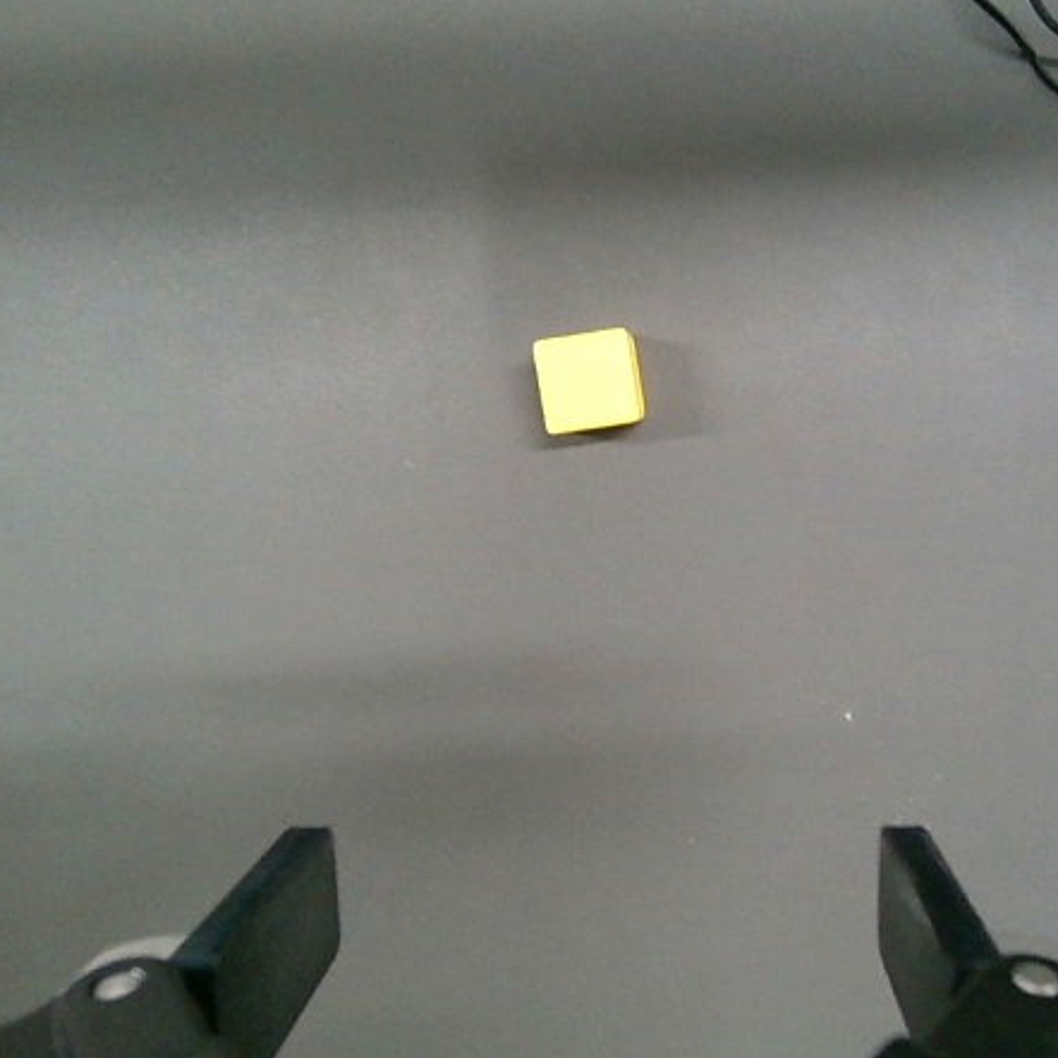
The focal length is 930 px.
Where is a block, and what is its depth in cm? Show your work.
Position in the image: (587, 372)
Endpoints: (538, 389), (640, 373)
Size in pixels = sqrt((640 - 538)^2 + (389 - 373)^2) = 103 px
True size ≈ 5.4 cm
Distance = focal length * true size / size in pixels = 930 * 5.4 / 103 = 48.8 cm
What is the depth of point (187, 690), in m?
0.577
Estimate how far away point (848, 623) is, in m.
0.544
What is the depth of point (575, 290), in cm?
52.9
